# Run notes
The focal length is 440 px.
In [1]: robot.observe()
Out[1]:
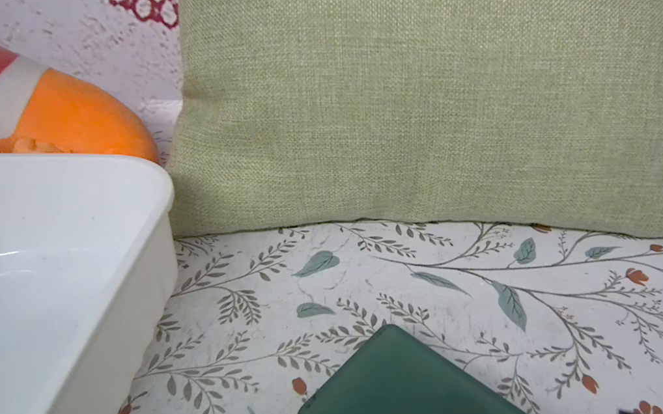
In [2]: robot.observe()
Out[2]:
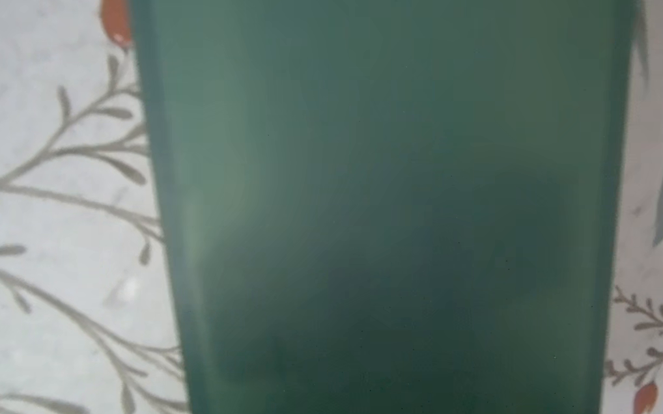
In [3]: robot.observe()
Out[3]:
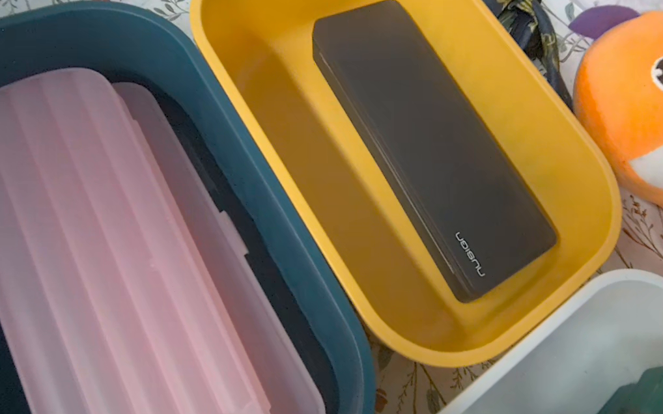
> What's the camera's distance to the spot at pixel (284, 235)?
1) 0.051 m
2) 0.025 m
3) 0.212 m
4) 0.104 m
3
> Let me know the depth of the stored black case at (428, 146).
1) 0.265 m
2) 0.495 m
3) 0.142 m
1
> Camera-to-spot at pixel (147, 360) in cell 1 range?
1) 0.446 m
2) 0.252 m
2
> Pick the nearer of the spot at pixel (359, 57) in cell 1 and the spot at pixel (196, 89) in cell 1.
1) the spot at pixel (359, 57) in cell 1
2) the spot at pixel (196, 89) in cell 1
1
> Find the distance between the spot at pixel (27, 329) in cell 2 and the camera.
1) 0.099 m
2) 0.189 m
1
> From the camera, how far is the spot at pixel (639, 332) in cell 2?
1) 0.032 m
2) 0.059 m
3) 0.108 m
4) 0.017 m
3
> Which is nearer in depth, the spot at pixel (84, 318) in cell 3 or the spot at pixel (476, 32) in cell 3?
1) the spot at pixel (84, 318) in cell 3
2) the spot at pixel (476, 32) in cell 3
1
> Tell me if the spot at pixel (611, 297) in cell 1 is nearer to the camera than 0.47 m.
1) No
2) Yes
2
